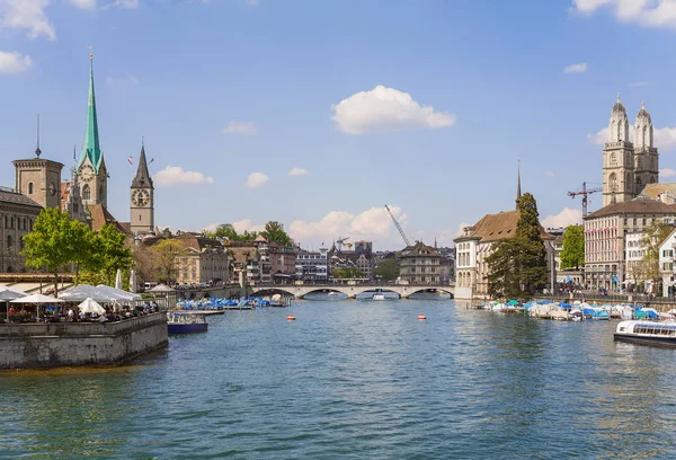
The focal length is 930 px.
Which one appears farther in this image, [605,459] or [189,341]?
[189,341]

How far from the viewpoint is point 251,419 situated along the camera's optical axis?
3522cm

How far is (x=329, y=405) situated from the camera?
38750 millimetres

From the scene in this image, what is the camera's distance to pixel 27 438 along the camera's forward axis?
3172 centimetres

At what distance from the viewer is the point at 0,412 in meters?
35.6

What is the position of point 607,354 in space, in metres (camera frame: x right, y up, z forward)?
(17.05, -7.86, 58.56)

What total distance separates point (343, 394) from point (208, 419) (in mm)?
8543

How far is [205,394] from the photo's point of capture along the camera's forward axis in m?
41.0

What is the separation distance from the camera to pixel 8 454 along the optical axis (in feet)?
96.8

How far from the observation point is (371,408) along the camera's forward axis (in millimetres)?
37938

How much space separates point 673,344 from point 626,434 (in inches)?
1317

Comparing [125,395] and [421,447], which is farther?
[125,395]

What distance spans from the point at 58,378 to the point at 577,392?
24.1m

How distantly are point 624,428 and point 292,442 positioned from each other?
12.3m

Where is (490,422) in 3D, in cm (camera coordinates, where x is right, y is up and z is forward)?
(585, -736, 3553)

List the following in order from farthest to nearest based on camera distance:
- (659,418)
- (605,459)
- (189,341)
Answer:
(189,341) > (659,418) > (605,459)

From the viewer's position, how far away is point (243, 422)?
114ft

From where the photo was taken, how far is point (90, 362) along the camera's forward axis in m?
46.3

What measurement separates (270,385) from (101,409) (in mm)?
10191

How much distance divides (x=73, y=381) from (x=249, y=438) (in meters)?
14.0

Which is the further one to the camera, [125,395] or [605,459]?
[125,395]

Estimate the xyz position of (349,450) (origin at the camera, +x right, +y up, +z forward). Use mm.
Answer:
(387, -7209, 30344)

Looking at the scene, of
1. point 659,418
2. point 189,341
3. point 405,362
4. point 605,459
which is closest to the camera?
point 605,459
